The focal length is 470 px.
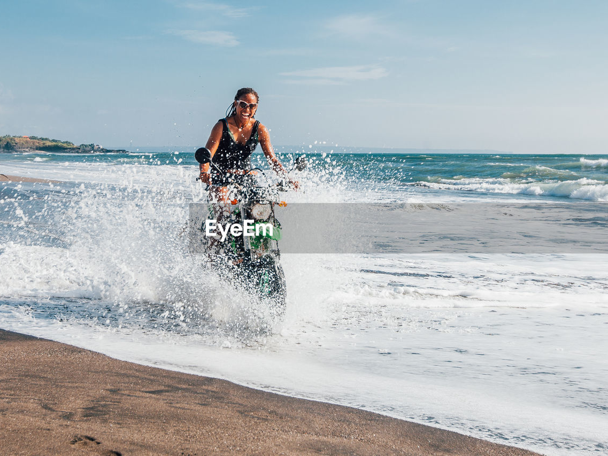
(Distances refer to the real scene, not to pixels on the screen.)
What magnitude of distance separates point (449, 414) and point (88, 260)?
473 centimetres

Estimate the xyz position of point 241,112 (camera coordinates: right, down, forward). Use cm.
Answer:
(-61, -111, 456)

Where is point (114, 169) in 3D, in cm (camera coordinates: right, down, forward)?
(-1251, -385, 3097)

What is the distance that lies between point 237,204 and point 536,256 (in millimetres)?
5607

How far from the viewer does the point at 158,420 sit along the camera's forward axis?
2229 mm

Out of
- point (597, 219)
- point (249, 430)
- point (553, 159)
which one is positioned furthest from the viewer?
point (553, 159)

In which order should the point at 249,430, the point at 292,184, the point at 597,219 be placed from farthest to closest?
1. the point at 597,219
2. the point at 292,184
3. the point at 249,430

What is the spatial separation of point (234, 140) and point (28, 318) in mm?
2396

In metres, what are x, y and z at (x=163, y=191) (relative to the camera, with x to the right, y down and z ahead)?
(-2.12, -0.56, 7.12)

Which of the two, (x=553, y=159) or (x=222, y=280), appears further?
(x=553, y=159)

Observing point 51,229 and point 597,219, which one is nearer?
point 51,229

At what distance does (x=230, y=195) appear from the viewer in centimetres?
436

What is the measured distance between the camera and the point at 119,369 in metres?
2.90

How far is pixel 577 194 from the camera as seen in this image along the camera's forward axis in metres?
20.5

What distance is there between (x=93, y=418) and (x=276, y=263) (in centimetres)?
219

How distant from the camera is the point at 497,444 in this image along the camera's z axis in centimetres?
229

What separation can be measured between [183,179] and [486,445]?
25.3 ft

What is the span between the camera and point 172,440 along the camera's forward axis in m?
2.07

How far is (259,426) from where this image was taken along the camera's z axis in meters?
2.28

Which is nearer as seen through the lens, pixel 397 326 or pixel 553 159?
pixel 397 326

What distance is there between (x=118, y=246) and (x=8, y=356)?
290 cm

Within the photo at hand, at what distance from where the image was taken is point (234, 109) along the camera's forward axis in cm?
464

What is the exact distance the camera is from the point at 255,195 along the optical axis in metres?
4.24
